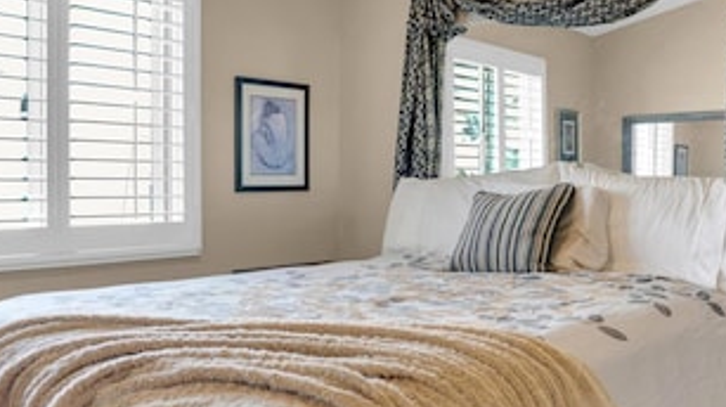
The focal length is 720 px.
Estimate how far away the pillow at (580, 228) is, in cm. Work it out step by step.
Opposite edges: (581, 185), (581, 270)
Physical span: about 31.4 cm
Span in pixels = 270 - 185 = 85 px
Depth = focal length * physical span / span in pixels = 720 * 31.4 / 85 = 266.0 cm
